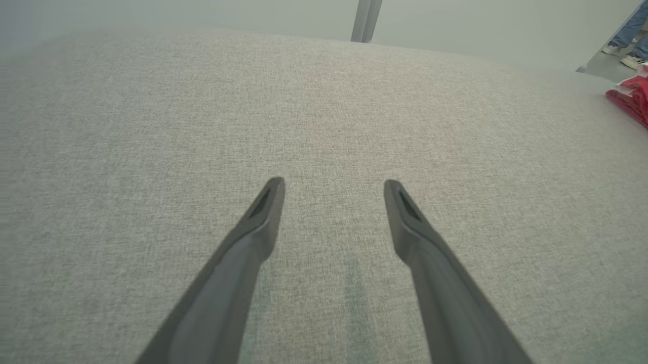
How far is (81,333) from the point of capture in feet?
0.337

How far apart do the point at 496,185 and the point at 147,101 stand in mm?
283

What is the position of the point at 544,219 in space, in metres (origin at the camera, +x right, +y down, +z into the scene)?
(0.163, 0.034, 0.174)

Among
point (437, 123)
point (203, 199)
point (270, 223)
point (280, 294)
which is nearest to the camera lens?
point (270, 223)

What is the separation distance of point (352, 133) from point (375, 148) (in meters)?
0.023

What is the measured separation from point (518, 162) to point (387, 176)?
127 mm

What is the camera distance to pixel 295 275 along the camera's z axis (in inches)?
5.13

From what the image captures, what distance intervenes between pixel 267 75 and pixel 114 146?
13.8cm

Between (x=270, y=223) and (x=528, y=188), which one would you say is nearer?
(x=270, y=223)

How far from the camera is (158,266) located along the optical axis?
0.404ft

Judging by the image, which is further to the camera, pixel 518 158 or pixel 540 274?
pixel 518 158

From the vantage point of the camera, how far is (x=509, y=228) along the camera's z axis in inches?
6.52

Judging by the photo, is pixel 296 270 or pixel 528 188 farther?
pixel 528 188

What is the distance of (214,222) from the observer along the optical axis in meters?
0.140

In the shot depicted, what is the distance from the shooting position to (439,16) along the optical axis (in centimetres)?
60.6

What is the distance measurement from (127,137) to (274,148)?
103mm

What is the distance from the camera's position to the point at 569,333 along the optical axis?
0.133 meters

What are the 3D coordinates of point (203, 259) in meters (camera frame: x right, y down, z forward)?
(-0.063, 0.045, 0.128)

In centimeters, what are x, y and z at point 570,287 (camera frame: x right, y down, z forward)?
(15.8, 7.3, 14.8)

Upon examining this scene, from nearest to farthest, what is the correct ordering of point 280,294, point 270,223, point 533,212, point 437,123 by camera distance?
point 270,223 → point 280,294 → point 533,212 → point 437,123

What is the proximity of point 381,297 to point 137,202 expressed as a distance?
149mm

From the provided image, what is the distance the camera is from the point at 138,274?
120 mm

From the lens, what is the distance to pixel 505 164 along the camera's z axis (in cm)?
20.3
